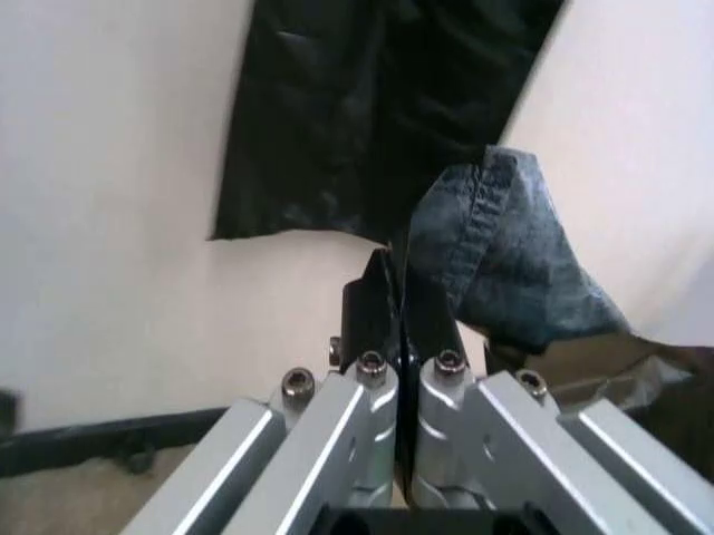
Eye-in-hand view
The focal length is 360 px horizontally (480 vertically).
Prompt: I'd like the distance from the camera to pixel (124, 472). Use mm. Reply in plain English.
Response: The range from the camera to pixel (124, 472) is 480 mm.

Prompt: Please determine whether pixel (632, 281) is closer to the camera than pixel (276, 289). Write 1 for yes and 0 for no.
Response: 0

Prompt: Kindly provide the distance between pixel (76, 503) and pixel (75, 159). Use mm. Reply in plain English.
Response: The vector from pixel (76, 503) to pixel (75, 159) has a length of 325 mm.

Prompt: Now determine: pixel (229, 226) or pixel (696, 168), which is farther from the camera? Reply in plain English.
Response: In terms of distance to the camera, between pixel (229, 226) and pixel (696, 168) the larger belongs to pixel (696, 168).

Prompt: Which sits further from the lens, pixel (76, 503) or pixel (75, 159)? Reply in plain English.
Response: Checking pixel (75, 159) against pixel (76, 503), the farther from the camera turns out to be pixel (76, 503).

